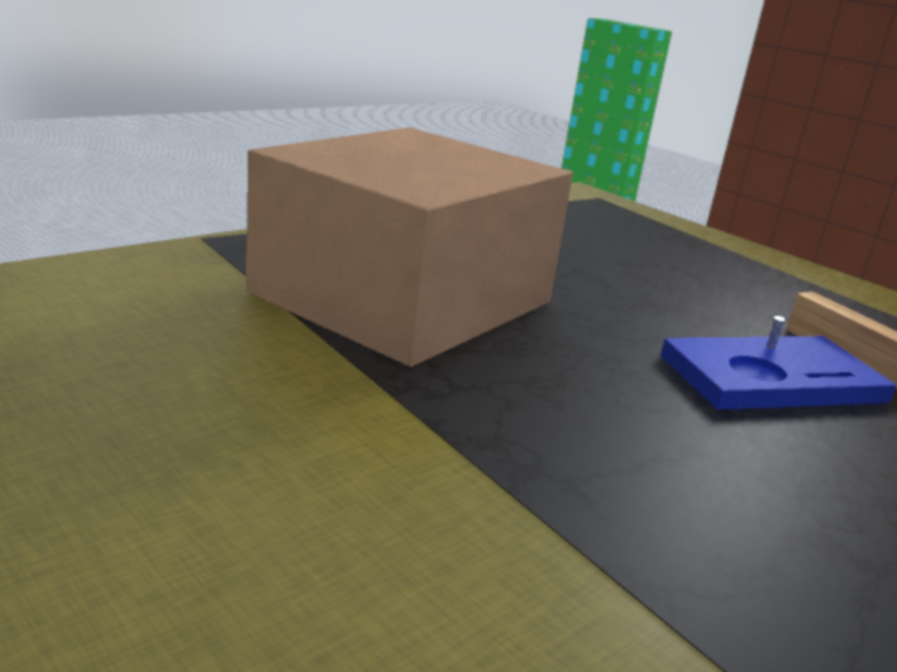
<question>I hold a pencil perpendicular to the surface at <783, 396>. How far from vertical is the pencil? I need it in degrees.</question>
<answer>89°</answer>
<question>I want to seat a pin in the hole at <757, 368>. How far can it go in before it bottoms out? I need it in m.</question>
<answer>0.005 m</answer>
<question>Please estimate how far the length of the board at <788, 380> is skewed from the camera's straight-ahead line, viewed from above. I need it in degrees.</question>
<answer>72°</answer>
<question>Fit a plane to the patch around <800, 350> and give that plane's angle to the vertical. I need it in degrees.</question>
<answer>90°</answer>
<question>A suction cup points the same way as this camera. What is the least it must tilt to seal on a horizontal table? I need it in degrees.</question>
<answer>66°</answer>
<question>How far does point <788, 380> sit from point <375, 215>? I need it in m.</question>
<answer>0.226 m</answer>
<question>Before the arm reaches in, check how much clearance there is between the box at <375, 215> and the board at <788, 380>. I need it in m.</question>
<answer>0.081 m</answer>
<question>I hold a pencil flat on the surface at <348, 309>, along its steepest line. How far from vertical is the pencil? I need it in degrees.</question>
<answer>0°</answer>
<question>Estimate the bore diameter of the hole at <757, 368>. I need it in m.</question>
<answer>0.030 m</answer>
